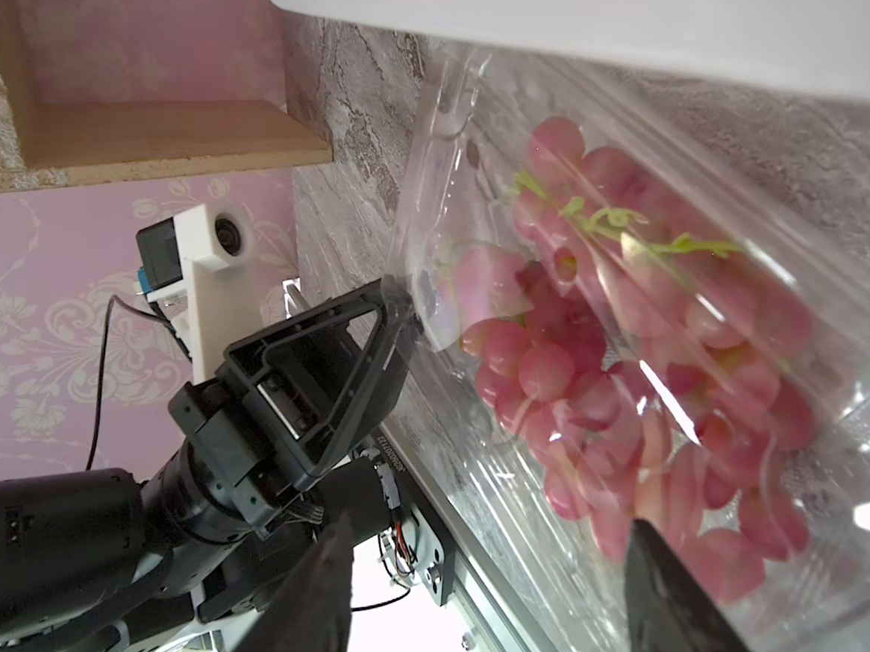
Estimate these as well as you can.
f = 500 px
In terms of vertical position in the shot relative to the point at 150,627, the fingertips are further up.
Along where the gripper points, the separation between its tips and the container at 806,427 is 5.2 cm.
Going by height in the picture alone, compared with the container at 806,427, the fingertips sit lower.
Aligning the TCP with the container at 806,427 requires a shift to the right.
